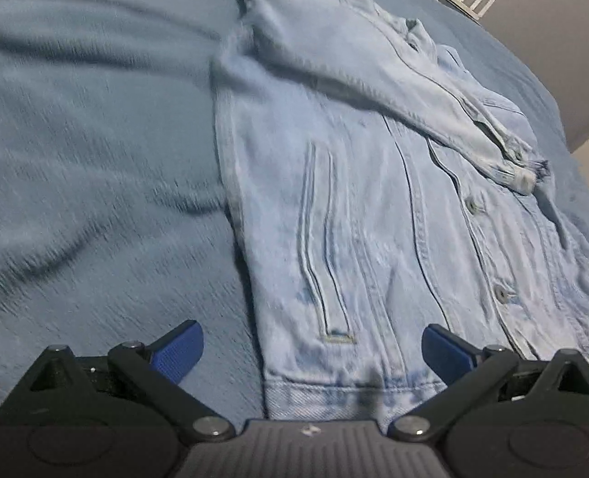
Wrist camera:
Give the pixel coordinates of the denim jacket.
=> (x=394, y=214)
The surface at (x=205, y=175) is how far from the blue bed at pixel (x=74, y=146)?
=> 3.4 inches.
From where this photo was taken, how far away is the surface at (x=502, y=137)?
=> 17.7 inches.
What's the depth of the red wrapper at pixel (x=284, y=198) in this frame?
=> No red wrapper in view, so I can't say.
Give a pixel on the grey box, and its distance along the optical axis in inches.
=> I can't see the grey box here.
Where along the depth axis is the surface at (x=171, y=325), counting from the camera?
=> 6.0 inches.
